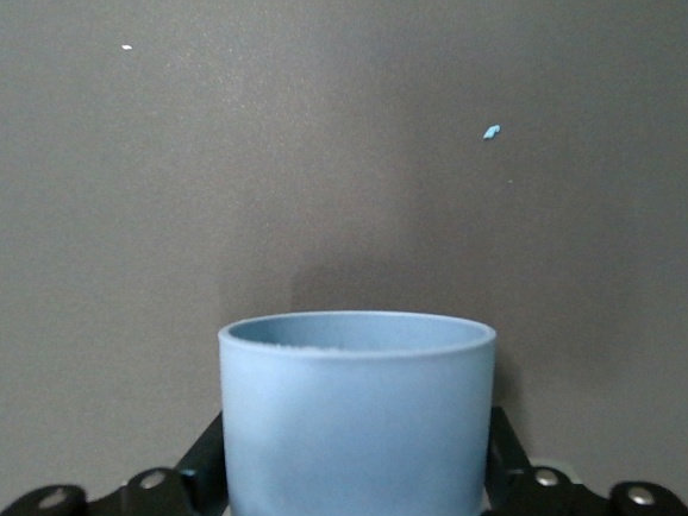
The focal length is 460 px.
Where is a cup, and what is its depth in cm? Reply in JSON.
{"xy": [355, 410], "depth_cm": 10.6}
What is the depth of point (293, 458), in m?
0.11
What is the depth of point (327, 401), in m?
0.11
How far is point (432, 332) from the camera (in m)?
0.17
